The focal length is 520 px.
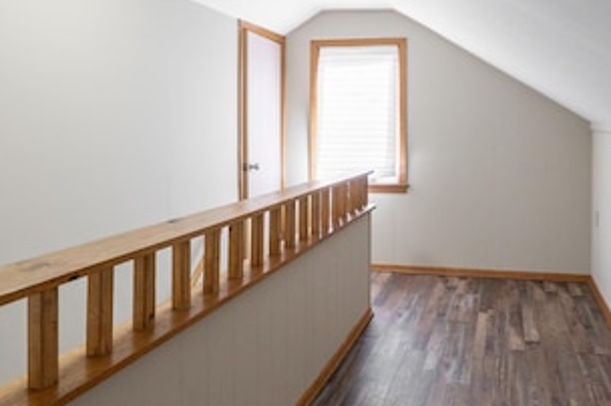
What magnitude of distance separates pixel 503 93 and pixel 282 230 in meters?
2.66

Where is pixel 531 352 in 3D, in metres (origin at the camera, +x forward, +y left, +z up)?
(2.83, -1.26, -0.83)

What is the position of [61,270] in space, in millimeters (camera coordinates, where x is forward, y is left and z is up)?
(1159, 453, -119)

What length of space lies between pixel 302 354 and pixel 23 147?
4.60 ft

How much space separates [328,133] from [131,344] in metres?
3.36

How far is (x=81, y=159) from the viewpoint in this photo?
262 centimetres

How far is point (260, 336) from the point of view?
1.98m

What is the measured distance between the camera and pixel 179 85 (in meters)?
3.23

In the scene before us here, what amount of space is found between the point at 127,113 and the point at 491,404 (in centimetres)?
226

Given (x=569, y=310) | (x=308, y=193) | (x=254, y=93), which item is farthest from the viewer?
(x=254, y=93)

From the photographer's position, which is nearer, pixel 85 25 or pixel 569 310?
pixel 85 25

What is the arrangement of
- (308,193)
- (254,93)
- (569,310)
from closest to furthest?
(308,193) → (569,310) → (254,93)

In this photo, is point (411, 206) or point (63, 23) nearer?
point (63, 23)

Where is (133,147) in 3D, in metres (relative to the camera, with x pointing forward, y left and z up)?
(2.93, 0.85, 0.31)

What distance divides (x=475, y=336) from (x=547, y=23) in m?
2.16

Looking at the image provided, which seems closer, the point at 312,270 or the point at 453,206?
the point at 312,270

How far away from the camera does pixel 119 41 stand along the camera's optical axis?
108 inches

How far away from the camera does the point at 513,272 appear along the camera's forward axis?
13.6 feet

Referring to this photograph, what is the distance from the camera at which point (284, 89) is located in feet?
15.1

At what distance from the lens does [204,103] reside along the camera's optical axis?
11.4 ft

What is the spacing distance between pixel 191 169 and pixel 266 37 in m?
1.42

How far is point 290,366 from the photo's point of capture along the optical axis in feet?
7.45

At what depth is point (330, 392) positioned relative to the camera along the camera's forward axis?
2596 millimetres
